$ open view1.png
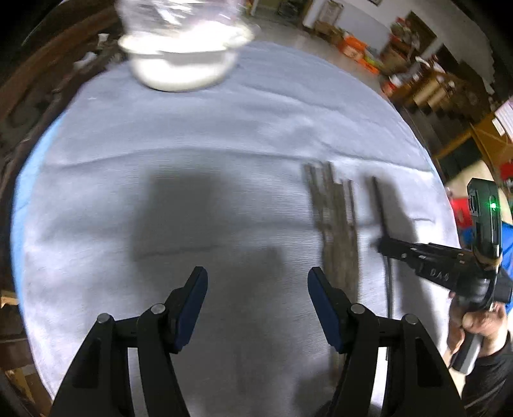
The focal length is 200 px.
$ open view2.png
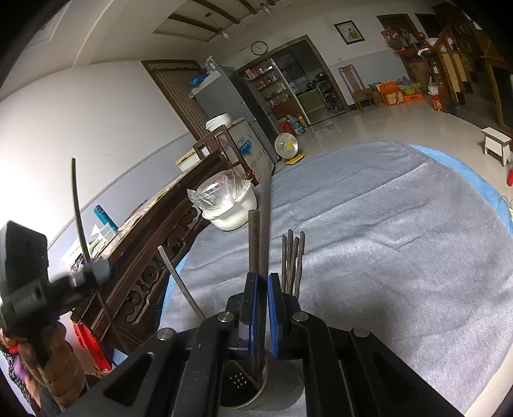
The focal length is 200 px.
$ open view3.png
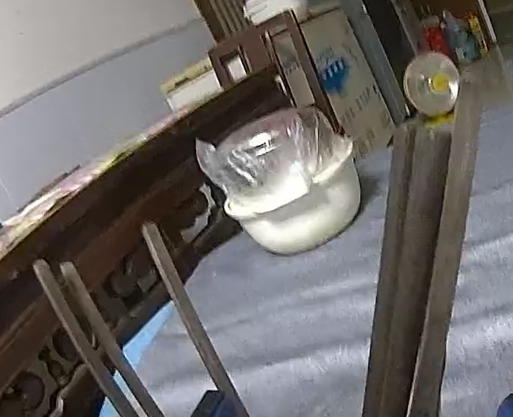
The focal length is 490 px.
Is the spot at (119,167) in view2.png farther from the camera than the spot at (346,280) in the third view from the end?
yes
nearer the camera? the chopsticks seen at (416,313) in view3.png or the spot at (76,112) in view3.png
chopsticks seen at (416,313) in view3.png
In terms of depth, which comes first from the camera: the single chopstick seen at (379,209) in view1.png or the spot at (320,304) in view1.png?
spot at (320,304) in view1.png
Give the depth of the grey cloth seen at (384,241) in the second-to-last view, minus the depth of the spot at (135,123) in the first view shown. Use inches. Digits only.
4.1
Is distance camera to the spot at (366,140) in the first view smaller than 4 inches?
no
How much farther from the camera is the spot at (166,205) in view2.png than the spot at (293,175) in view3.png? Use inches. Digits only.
4.2
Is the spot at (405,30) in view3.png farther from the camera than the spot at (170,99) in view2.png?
yes
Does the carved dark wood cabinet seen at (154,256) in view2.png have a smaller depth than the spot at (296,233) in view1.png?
no
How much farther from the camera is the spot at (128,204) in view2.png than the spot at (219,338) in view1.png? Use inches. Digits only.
51.7
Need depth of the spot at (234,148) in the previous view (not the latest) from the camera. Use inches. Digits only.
63.7
